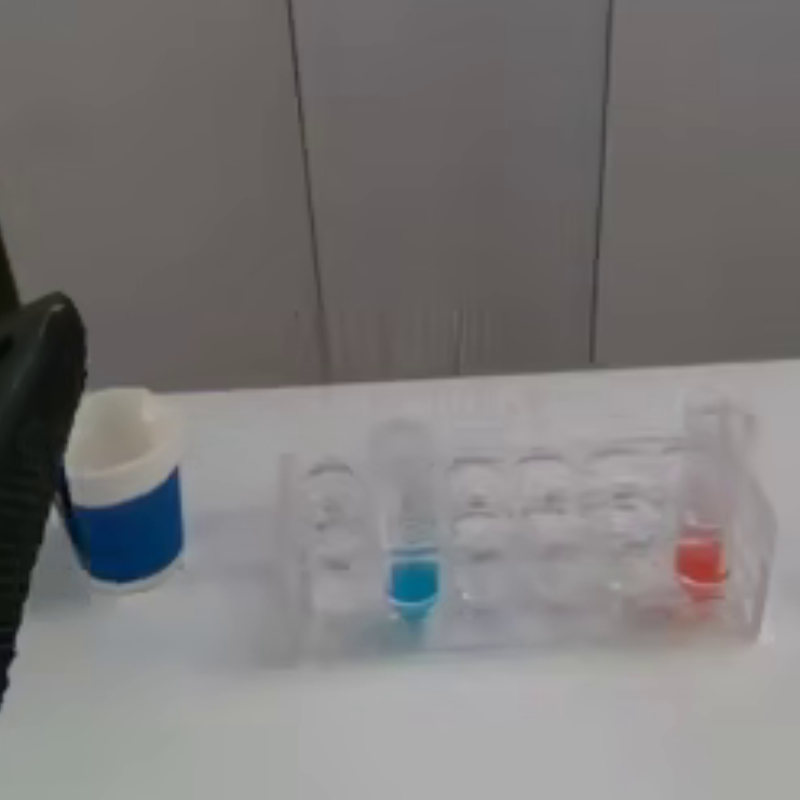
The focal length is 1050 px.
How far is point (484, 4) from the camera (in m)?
1.29
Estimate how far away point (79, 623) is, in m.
0.56
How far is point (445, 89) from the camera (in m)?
1.35
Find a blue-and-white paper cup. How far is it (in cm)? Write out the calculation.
Pixel: (124, 510)
Edge pixels: (120, 389), (127, 587)
Size in the image = √((127 − 120)² + (587 − 389)²) = 198 px
Actual size ≈ 10.8 cm
Depth = focal length × actual size / size in the image = 1050 × 10.8 / 198 = 57.3 cm
